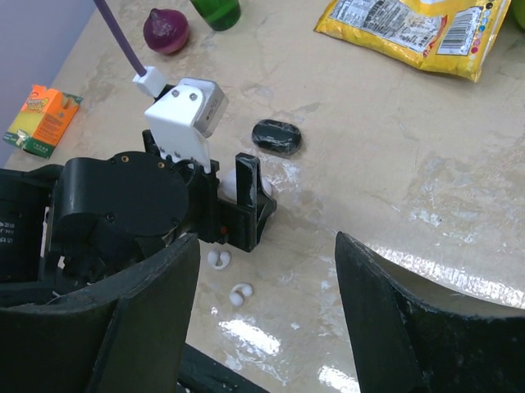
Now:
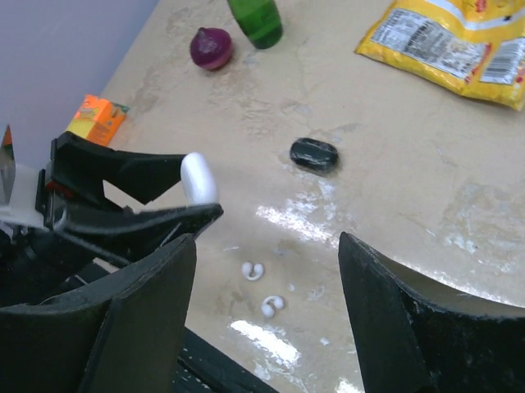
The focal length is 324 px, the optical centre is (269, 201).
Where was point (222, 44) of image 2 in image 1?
[178, 26]
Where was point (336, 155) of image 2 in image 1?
[299, 136]
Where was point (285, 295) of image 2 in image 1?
[253, 283]
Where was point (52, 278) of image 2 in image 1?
moved
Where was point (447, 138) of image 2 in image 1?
[408, 113]
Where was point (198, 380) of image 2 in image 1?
hidden
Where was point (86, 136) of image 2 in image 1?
[35, 129]
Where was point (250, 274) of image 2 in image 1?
[216, 263]
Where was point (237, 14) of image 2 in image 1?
out of view
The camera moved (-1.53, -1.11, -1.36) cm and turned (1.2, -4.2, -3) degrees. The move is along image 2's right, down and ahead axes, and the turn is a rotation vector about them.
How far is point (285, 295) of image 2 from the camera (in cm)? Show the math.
In image 1: (253, 283)
Lens distortion: small
Without the rotation = (253, 283) rotated by (-1.2, 4.2, 3) degrees = (272, 290)
Parallax in x = 272 - 285 = -13 px
Pixels from centre = 272 - 269 = 3 px
Depth = (focal length * move right - pixels from centre * move ahead) / parallax = (324 * (-1.53) - 3 * (-1.36)) / (-13) = (-495.72 - (-4.08)) / (-13) = -491.64 / (-13) = 37.8 cm
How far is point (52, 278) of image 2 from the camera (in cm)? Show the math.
In image 1: it moved, so can't triangulate
Depth: about 26.0 cm
